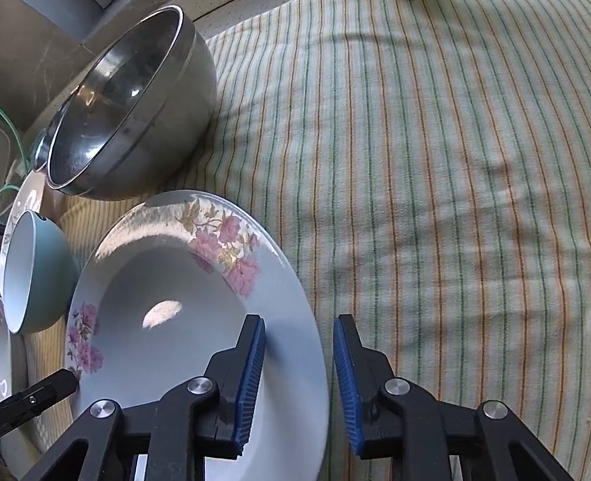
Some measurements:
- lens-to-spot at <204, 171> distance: 19.7 cm
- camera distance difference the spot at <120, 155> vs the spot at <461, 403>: 3.7 cm
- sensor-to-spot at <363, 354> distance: 9.3 cm
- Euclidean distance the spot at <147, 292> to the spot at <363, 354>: 13.9 cm
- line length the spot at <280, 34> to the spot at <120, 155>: 15.6 cm
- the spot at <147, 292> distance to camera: 18.0 cm
